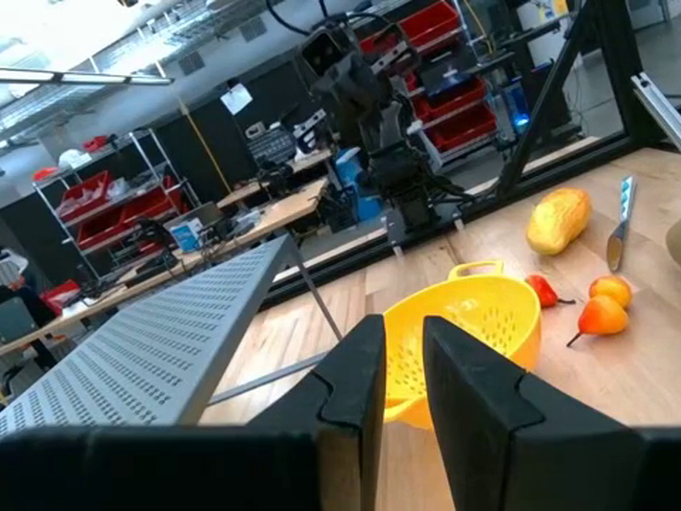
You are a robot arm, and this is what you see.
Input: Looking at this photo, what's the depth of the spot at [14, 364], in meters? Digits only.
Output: 2.692
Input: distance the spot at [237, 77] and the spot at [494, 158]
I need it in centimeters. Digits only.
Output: 268.3
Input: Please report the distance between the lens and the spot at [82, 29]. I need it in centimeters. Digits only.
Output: 416.9
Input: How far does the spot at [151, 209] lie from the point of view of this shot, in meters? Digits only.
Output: 4.987
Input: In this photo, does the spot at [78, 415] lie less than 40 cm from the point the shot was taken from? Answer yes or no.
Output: Yes
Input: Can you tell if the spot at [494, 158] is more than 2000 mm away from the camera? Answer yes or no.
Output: Yes
